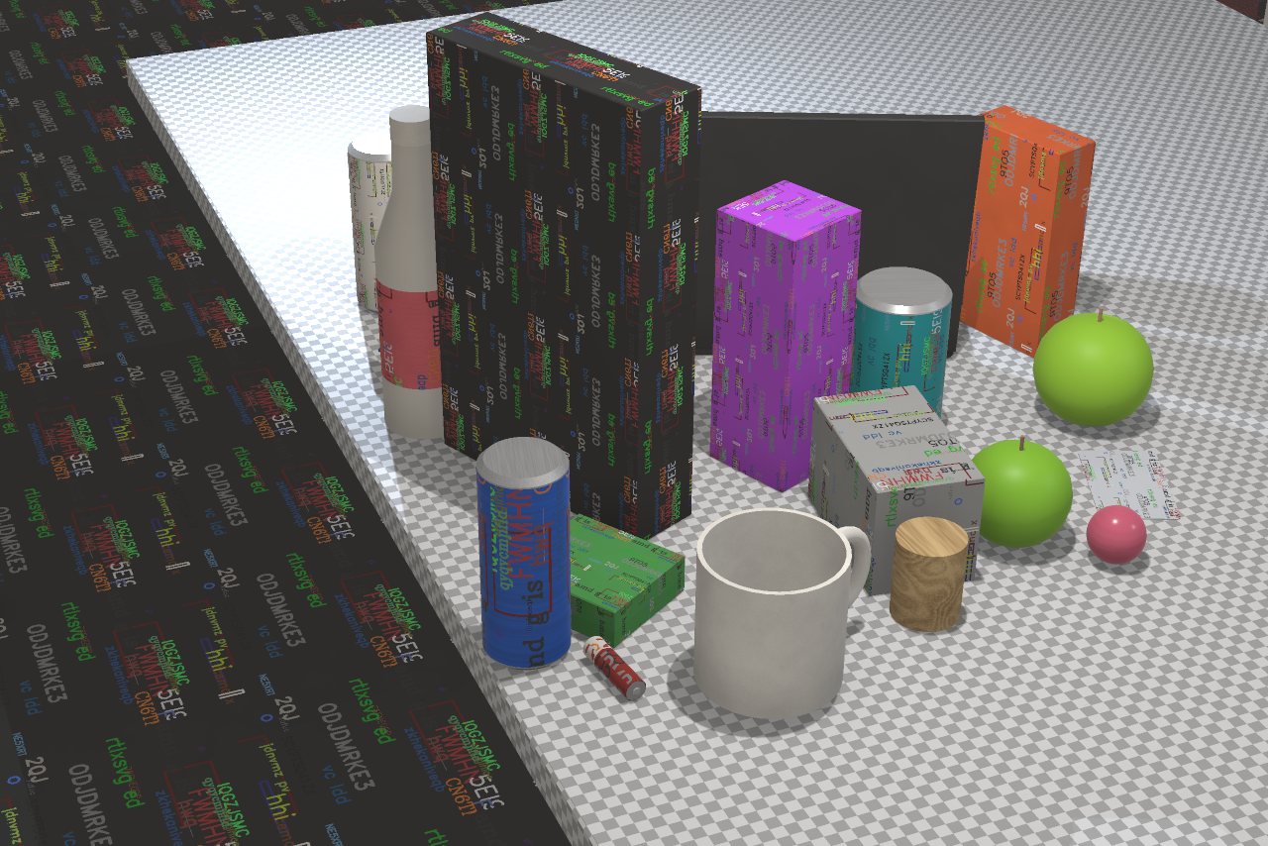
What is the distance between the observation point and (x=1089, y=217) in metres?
1.798

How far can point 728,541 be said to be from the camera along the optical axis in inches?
48.91

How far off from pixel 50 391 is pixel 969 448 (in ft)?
6.084

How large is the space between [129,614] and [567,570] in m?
1.428

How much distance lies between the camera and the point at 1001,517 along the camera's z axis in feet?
4.365

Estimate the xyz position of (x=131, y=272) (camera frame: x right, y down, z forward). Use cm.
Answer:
(-78.9, -23.5, 331.5)

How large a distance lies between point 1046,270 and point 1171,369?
124mm

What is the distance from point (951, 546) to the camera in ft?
4.156

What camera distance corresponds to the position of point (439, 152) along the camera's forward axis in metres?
1.352

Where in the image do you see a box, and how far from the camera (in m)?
(1026, 228), 1.545 m

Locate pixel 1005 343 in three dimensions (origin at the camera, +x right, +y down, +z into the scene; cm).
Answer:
(28.2, -6.0, 160.0)

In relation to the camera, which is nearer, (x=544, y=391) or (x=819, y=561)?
(x=819, y=561)

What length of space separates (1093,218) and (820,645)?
72.9 cm

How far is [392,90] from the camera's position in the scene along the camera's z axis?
2034mm

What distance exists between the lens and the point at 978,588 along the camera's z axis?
1.325m

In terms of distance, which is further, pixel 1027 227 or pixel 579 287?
pixel 1027 227

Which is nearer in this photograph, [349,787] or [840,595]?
[840,595]

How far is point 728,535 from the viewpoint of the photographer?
1.240m
